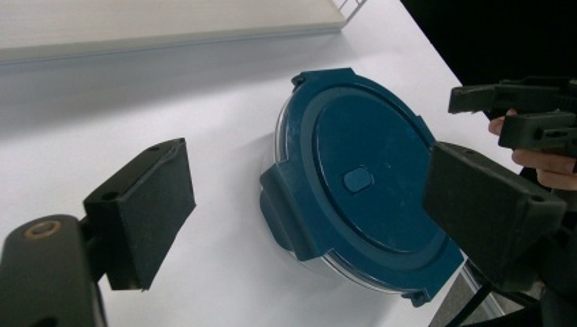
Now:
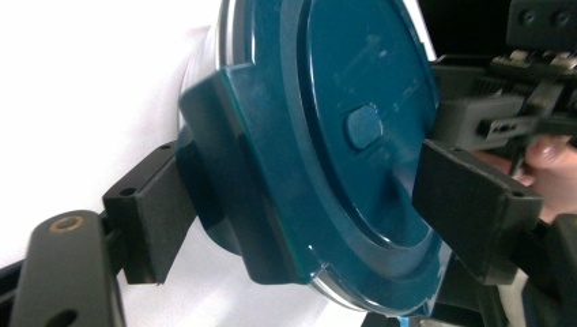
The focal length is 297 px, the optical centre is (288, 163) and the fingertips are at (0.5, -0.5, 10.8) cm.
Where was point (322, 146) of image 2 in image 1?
[328, 192]
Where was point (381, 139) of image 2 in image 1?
[373, 185]
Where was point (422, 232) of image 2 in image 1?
[423, 241]
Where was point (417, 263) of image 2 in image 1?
[419, 265]
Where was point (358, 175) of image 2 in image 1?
[358, 207]
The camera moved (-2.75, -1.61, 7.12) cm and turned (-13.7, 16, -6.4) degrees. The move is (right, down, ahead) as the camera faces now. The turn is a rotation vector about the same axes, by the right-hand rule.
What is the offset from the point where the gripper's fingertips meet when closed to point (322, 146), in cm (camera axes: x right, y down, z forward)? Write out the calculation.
Same point in image 1: (328, 192)
Lens distortion: small
Without the rotation = (328, 192) rotated by (13.7, -16, 6.4) degrees = (245, 120)
Parallax in x = 245 - 322 = -77 px
Pixels from centre = 245 - 288 = -43 px
Depth = (focal length * move right - pixels from centre * move ahead) / parallax = (297 * (-2.75) - (-43) * 7.12) / (-77) = (-816.75 - (-306.16)) / (-77) = -510.59 / (-77) = 6.6 cm
Right of the camera = (x - centre x) * depth / focal length = (322 - 288) * 6.6 / 297 = 0.8 cm
Down from the camera = (y - centre y) * depth / focal length = (146 - 163) * 6.6 / 297 = -0.4 cm
From the fingertips = (right, down, depth) - fingertips = (0.8, -0.4, 6.6) - (0.5, -0.5, 10.8) = (0.3, 0.1, -4.2) cm
Between the fingers? maybe
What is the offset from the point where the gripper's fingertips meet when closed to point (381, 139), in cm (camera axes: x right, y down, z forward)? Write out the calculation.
Same point in image 1: (373, 185)
Lens distortion: small
Without the rotation = (373, 185) rotated by (13.7, -16, 6.4) degrees = (289, 118)
Parallax in x = 289 - 381 = -92 px
Pixels from centre = 289 - 288 = 1 px
Depth = (focal length * move right - pixels from centre * move ahead) / parallax = (297 * (-2.75) - 1 * 7.12) / (-92) = (-816.75 - 7.12) / (-92) = -823.87 / (-92) = 9.0 cm
Right of the camera = (x - centre x) * depth / focal length = (381 - 288) * 9.0 / 297 = 2.8 cm
Down from the camera = (y - centre y) * depth / focal length = (139 - 163) * 9.0 / 297 = -0.7 cm
From the fingertips = (right, down, depth) - fingertips = (2.8, -0.7, 9.0) - (0.5, -0.5, 10.8) = (2.3, -0.2, -1.8) cm
Between the fingers? maybe
